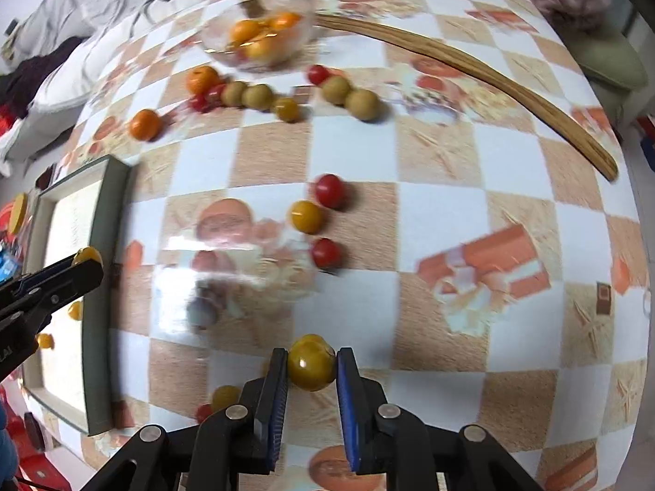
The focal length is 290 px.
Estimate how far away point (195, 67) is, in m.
0.255
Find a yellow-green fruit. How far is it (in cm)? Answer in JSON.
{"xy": [233, 92], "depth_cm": 20.7}
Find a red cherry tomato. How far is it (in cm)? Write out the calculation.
Position in the image: (329, 188)
Endpoints: (314, 191), (345, 191)
Size in the image = 345 - 314 = 31 px
Physical size ~ 2.0 cm
Distance = focal length * physical size / size in the image = 290 * 2.0 / 31 = 18.7 cm
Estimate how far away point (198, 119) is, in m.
0.238
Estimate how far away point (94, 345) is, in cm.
21.3
